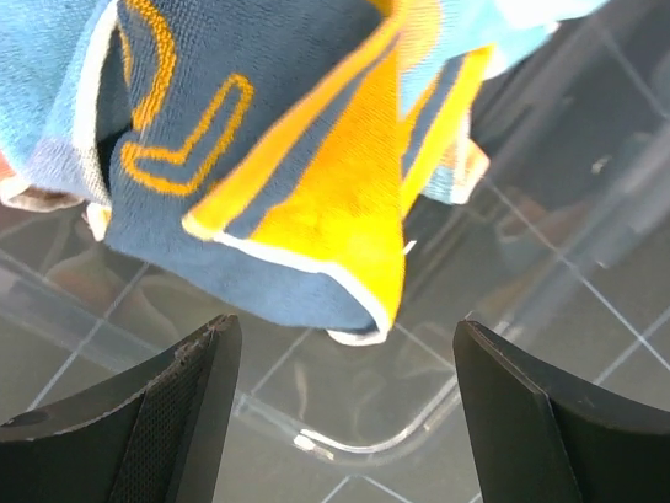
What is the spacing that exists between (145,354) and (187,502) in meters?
0.22

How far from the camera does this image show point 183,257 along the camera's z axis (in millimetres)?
192

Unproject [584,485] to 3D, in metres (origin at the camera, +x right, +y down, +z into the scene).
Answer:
(0.036, 0.034, 0.066)

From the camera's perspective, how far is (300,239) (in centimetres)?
19.5

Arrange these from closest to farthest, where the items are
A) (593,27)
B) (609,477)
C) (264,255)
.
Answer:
(609,477) < (264,255) < (593,27)

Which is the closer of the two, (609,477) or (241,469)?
(609,477)

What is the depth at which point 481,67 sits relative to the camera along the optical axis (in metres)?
0.23

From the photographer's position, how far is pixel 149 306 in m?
0.30

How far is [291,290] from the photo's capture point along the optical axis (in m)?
0.23

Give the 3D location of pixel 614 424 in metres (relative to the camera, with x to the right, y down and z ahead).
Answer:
(0.037, 0.023, 0.060)

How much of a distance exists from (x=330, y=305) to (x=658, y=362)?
0.29m

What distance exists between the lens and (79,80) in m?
0.15

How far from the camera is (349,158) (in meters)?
0.18

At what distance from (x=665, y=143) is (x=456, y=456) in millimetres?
267

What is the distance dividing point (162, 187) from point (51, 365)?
19.9 centimetres

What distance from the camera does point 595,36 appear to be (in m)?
0.28

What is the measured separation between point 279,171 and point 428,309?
18.3cm

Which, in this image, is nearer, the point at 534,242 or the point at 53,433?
the point at 53,433

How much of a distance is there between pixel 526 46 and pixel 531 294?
165 mm

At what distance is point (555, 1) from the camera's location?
0.22m

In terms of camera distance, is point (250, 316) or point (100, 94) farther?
point (250, 316)

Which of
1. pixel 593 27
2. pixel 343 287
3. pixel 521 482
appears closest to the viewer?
pixel 521 482

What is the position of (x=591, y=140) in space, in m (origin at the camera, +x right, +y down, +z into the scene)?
(0.163, -0.070, 0.299)
